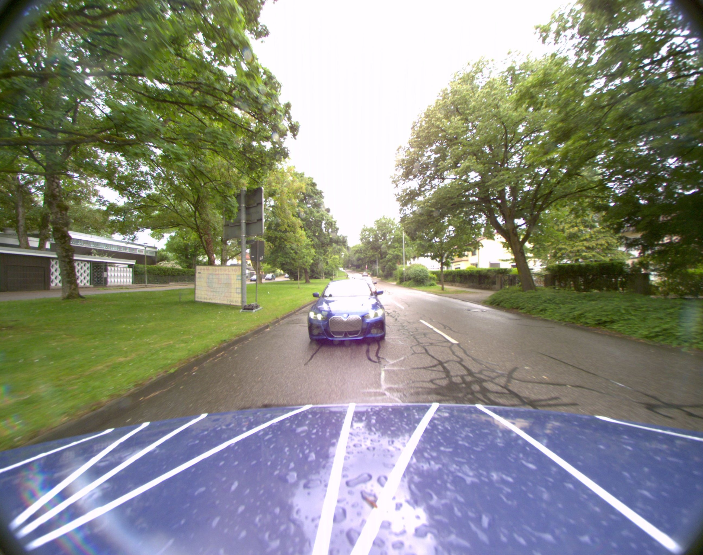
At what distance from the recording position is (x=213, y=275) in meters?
11.2

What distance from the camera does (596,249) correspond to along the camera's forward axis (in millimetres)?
17639

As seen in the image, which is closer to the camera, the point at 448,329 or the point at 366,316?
the point at 366,316

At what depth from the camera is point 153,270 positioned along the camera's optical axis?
33.1m

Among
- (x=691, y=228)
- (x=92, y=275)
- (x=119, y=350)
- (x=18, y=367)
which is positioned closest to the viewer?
(x=18, y=367)

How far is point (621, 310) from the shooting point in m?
6.86

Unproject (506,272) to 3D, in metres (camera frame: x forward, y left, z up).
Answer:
(19.65, -12.19, 0.63)

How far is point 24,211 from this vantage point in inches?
877

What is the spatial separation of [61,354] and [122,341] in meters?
1.05

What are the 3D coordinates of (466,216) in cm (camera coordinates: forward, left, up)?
(1506, -690, 388)

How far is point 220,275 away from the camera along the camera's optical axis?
36.5 feet

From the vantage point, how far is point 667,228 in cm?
887

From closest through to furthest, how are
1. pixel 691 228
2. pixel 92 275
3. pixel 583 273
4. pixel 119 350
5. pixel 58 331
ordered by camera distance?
1. pixel 119 350
2. pixel 58 331
3. pixel 691 228
4. pixel 583 273
5. pixel 92 275

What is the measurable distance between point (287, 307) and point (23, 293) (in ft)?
70.5

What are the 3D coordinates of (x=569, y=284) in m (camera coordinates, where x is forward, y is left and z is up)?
(14.07, -12.34, -0.26)

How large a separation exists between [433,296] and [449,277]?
1210 centimetres

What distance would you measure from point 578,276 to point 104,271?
46.9 meters

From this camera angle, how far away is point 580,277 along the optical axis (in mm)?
13314

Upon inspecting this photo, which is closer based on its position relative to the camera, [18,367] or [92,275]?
[18,367]

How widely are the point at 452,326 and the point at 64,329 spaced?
10.7 m

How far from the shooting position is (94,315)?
850 cm

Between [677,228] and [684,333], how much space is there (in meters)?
5.69

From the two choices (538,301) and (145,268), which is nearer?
(538,301)
